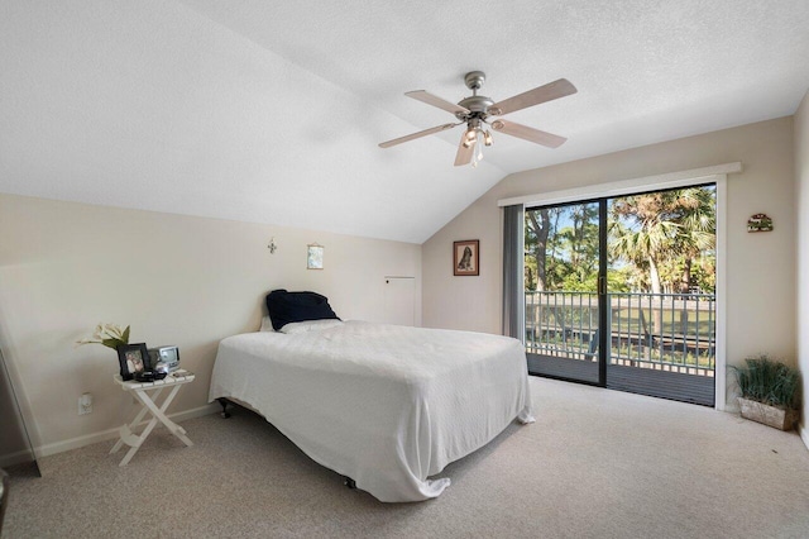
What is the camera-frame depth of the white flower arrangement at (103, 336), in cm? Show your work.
Edge pixels: (79, 339), (128, 343)
Real span across the line of sight ≈ 34.7 cm
Span in the image = √((128 - 79)² + (343 - 339)²) = 49 px
Focal length ≈ 360 px
Depth = focal length · real span / span in the image = 360 · 34.7 / 49 = 254.9 cm
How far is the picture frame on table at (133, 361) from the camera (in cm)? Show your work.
Edge pixels: (128, 343), (132, 379)
Real span across the line of sight ≈ 24.2 cm
Span in the image = √((132 - 128)² + (379 - 343)²) = 36 px
Depth = focal length · real span / span in the image = 360 · 24.2 / 36 = 242.0 cm
